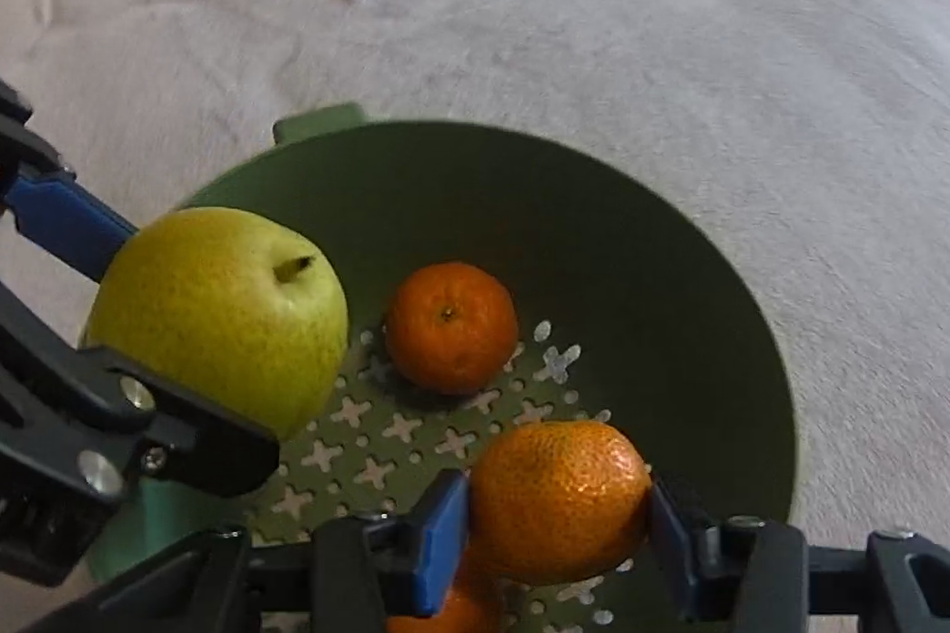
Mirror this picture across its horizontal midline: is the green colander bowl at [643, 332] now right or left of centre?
Right.
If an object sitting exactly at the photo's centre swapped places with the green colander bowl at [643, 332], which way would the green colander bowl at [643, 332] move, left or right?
Left.
